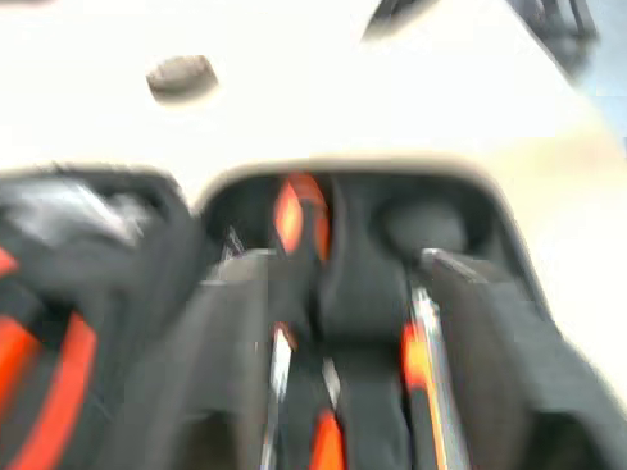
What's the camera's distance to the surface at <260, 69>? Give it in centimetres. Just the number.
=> 38.2
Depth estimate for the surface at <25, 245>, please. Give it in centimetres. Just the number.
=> 22.5
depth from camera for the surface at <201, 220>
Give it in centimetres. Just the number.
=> 23.1
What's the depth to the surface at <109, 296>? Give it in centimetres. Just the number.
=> 20.3
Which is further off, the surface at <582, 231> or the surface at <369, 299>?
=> surface at <582, 231>
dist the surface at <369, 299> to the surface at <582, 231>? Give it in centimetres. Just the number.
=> 12.3
